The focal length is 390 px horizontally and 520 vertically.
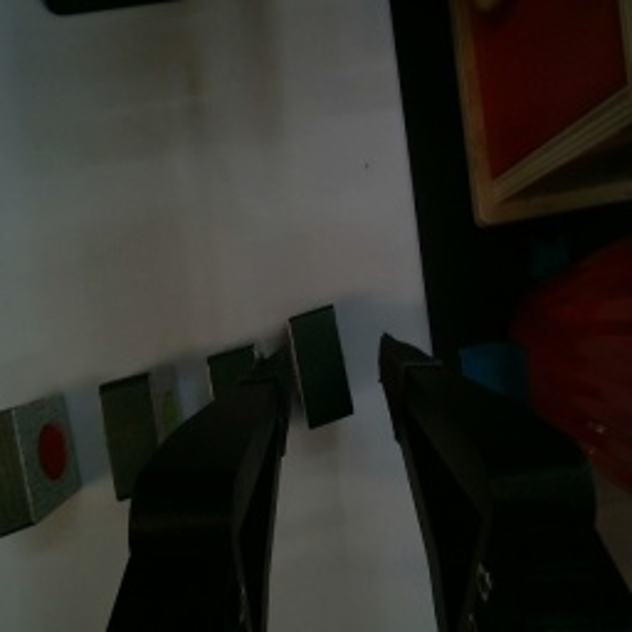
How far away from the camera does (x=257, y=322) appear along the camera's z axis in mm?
196

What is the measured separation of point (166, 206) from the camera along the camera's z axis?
0.632 feet

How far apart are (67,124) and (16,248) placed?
5.2 cm

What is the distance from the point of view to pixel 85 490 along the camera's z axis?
0.602 ft

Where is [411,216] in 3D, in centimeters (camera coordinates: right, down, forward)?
(4.7, -3.9, 19.8)

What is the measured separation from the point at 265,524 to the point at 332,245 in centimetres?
11.7

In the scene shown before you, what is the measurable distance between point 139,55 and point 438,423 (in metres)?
0.189

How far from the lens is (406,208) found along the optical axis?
0.198 m

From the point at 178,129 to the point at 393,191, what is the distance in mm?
111

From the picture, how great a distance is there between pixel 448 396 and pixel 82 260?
0.586 feet

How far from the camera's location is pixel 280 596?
0.197m

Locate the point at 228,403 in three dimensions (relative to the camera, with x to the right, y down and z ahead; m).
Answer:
(-0.023, 0.017, 0.100)

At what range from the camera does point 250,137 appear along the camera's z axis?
19.5 centimetres

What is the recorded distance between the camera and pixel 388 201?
199 millimetres

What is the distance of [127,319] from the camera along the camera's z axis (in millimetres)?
190

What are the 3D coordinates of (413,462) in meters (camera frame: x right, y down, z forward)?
(0.029, 0.033, 0.117)

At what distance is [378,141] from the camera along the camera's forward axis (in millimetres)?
199
